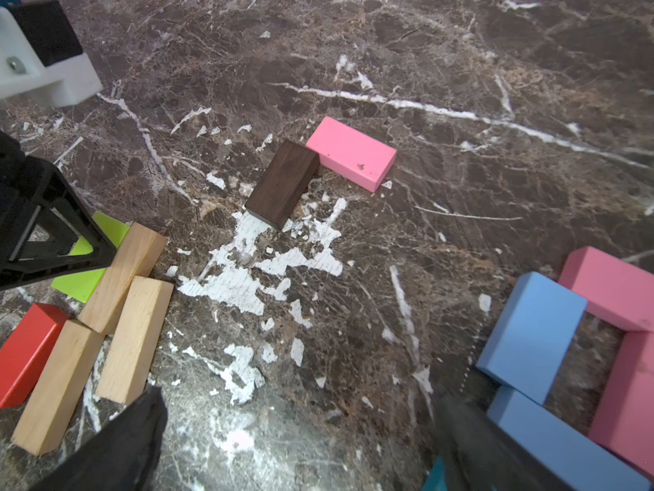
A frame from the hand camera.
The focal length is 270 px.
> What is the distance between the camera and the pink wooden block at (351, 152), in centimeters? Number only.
20
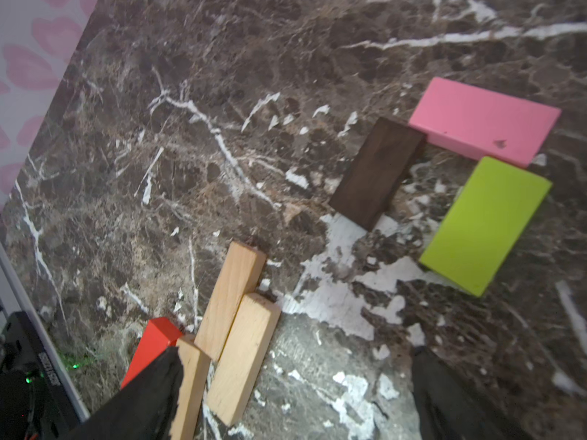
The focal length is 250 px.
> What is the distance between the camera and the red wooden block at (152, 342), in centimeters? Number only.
20
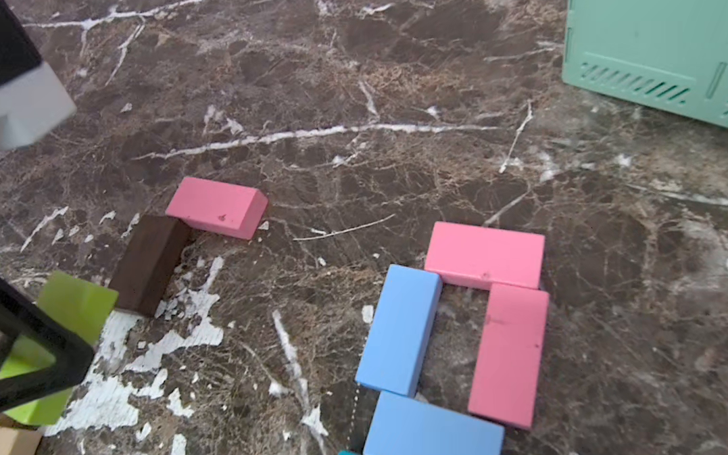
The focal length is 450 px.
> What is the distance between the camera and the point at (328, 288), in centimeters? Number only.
27
